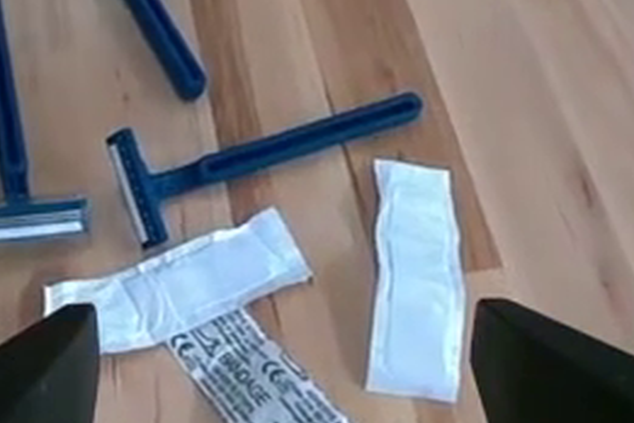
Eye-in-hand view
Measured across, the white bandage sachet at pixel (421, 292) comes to 1.1 inches.
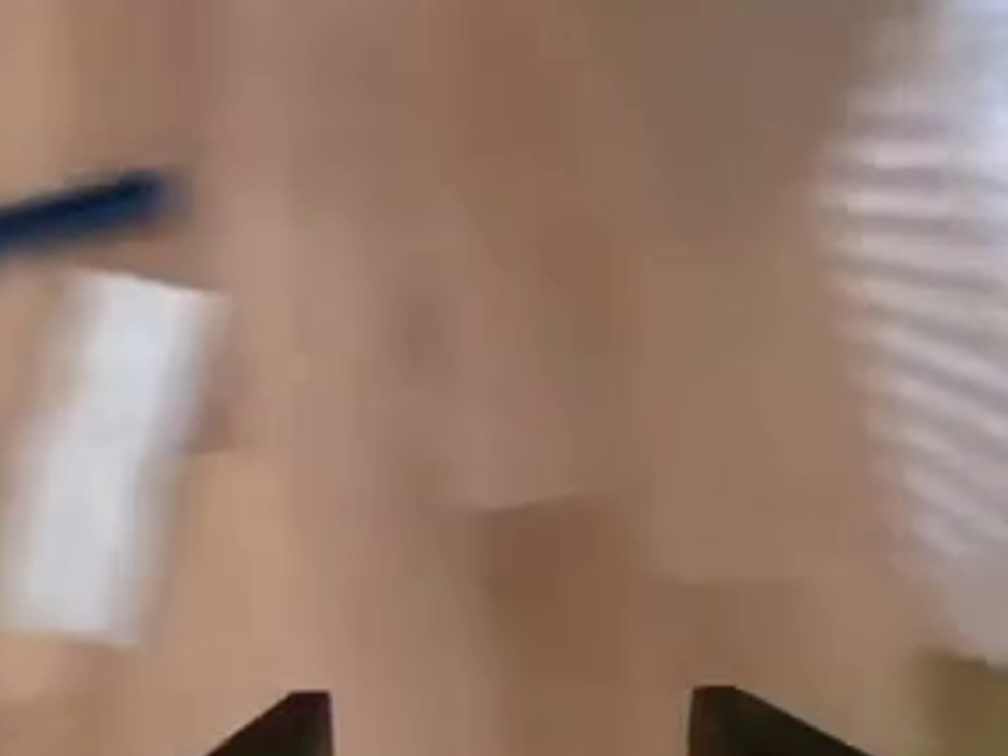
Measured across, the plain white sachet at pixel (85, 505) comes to 1.4 inches.
